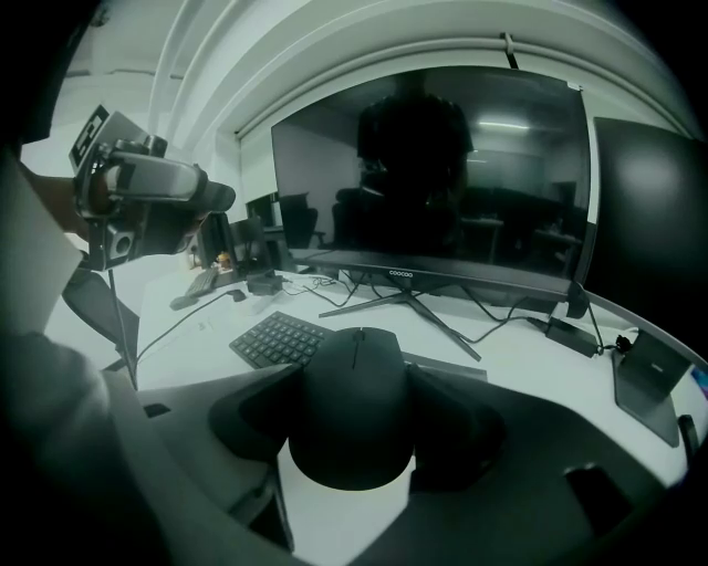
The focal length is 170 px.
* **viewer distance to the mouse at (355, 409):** 0.076 meters.
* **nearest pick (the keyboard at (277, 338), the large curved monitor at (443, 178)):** The large curved monitor.
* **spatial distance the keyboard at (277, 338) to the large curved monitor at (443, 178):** 0.387 meters.
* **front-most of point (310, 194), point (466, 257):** Point (466, 257).
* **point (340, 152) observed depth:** 0.259 meters.
